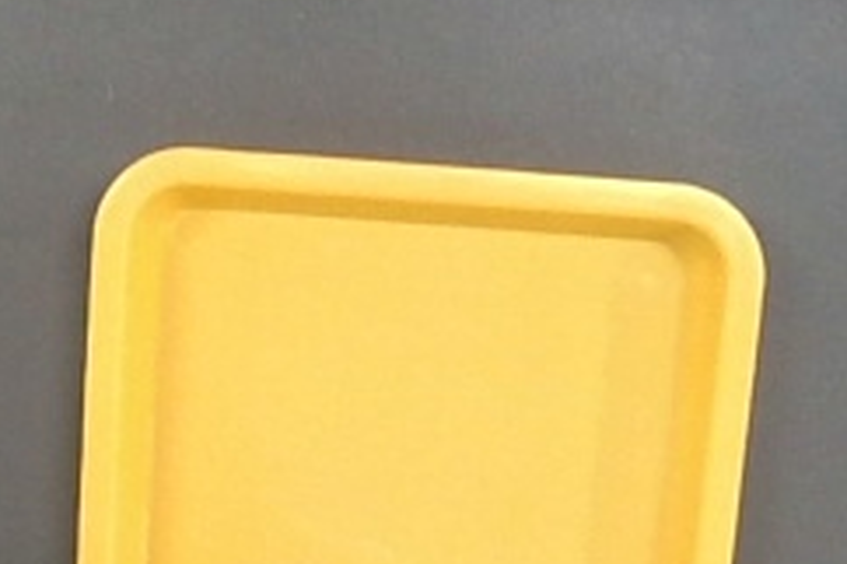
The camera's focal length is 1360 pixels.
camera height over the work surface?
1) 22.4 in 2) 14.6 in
1

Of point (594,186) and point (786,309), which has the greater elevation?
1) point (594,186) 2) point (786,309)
1

